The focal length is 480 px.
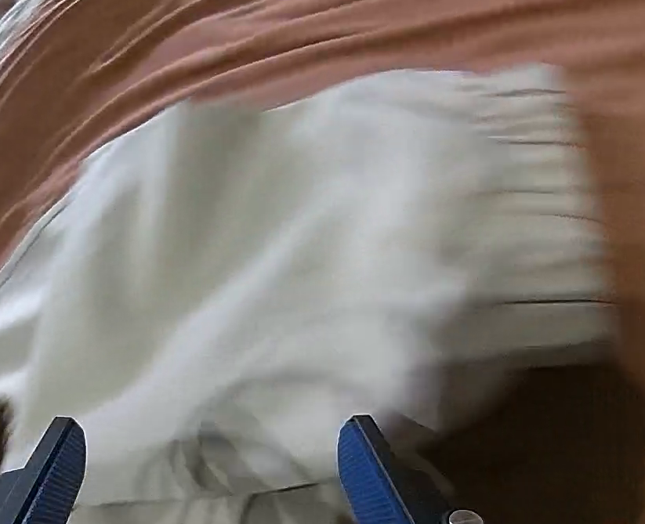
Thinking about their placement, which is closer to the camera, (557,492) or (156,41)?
(557,492)

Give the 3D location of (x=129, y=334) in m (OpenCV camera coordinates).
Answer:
(-0.096, 0.036, 0.226)

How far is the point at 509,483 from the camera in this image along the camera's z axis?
140 millimetres

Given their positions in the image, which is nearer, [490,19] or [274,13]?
[490,19]

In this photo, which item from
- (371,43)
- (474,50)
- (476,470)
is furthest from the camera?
(371,43)

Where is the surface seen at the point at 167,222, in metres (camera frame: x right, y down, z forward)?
(-0.079, -0.021, 0.237)

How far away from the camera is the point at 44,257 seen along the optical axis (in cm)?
37.3

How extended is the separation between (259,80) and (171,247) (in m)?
0.137

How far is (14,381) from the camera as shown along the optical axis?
0.335 meters

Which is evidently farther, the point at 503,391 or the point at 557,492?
the point at 503,391

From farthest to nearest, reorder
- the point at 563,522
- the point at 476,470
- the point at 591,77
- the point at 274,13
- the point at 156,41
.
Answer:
the point at 156,41, the point at 274,13, the point at 591,77, the point at 476,470, the point at 563,522

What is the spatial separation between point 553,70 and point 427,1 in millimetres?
97

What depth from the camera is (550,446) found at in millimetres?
139

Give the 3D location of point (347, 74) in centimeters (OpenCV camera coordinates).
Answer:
(1.8, -10.4, 25.6)

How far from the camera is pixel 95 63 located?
0.498 metres

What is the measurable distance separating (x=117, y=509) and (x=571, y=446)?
8.35 inches

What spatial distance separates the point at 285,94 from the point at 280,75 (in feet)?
0.071

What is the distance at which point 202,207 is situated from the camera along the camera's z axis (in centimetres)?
23.7

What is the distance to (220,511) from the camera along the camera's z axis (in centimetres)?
18.3

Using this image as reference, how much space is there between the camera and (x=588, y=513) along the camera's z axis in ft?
0.401

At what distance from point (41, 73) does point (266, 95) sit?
0.421 m

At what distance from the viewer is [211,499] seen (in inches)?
7.35

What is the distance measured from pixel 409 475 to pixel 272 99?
0.246 metres
